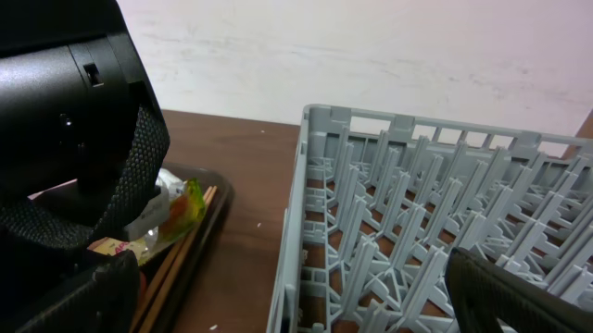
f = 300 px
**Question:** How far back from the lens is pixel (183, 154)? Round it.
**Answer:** approx. 19 inches

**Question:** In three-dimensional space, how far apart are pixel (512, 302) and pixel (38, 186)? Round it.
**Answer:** approx. 6 inches

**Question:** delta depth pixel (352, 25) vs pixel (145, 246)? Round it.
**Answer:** approx. 10 inches

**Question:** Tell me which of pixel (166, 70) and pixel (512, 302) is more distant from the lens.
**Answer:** pixel (166, 70)

